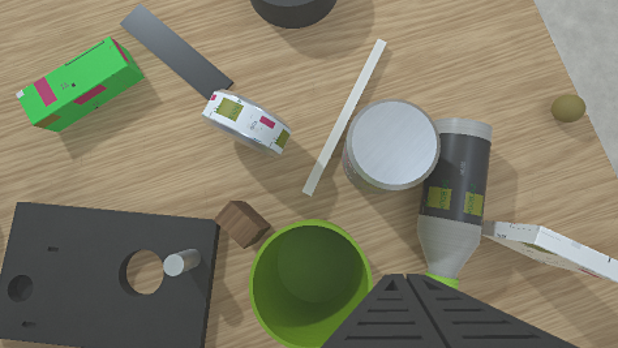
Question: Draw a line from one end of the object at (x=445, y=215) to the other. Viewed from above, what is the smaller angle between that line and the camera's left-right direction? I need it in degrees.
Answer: 79 deg.

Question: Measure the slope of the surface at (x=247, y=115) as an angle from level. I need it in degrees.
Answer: 11 deg.

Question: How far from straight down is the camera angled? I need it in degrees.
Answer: 6 deg.

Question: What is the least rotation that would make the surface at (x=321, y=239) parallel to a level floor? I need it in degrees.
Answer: 0 deg.

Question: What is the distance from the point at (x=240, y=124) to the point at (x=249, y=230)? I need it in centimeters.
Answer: 9.4 cm.

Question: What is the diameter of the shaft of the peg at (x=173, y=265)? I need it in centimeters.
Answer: 1.9 cm.

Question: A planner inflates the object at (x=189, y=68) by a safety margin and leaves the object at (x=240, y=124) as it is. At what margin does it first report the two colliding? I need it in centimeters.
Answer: 2.5 cm.

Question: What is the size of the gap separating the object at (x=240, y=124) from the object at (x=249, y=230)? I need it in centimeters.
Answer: 5.3 cm.

